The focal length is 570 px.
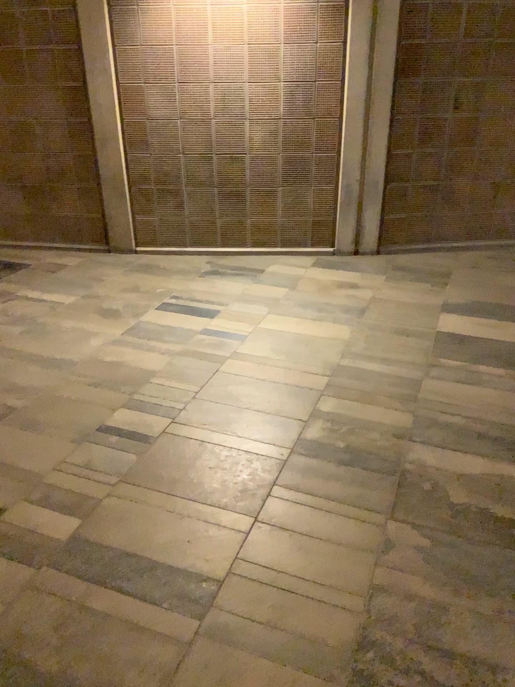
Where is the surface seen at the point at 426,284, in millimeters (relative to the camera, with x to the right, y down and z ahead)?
(1254, -380, 4203)

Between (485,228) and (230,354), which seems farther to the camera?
(485,228)

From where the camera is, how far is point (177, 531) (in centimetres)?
207

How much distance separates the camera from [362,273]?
14.4 feet

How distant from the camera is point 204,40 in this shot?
13.5 ft

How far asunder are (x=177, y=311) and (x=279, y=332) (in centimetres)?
75

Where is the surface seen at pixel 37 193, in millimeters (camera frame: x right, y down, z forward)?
(-1820, -1187, 4742)

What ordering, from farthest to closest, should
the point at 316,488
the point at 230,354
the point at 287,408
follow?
1. the point at 230,354
2. the point at 287,408
3. the point at 316,488

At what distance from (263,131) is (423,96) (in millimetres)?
1235

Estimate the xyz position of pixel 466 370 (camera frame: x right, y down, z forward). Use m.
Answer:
(1.13, 0.18, 3.07)

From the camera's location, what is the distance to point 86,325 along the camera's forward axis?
364cm

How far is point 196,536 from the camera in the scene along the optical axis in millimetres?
2049

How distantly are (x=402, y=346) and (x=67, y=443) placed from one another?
1.92 m

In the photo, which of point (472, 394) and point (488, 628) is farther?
point (472, 394)

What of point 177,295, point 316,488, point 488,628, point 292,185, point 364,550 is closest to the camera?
point 488,628

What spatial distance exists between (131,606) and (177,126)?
359 cm

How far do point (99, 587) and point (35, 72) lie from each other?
12.8 ft

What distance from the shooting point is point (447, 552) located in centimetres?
196

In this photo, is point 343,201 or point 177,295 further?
point 343,201

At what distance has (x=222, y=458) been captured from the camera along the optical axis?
8.03ft

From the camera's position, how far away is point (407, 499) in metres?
2.20

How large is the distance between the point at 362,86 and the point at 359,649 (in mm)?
3773

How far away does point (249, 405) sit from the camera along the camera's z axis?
9.22ft
